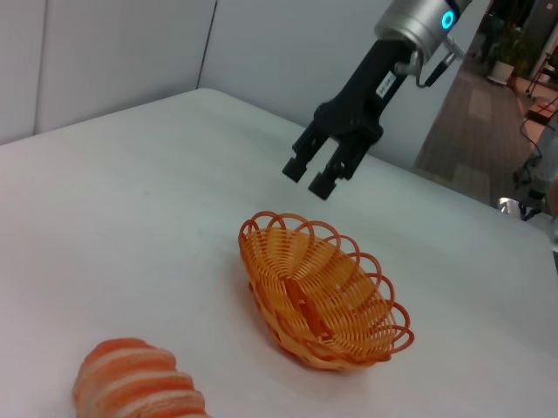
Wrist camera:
- Which one is closer up, the surface at (14,103) or the surface at (475,245)?
- the surface at (14,103)
- distance camera the surface at (469,23)
- 758 millimetres
- Tell me the distance from the camera to the surface at (248,116).
- 844 millimetres
- What's the depth to the surface at (159,166)?
- 602 millimetres
- The surface at (105,344) nearer to the lens than the surface at (434,290)? Yes or no?
- yes
- Using depth, how far is the surface at (434,290) from the surface at (469,23)?
- 423 millimetres
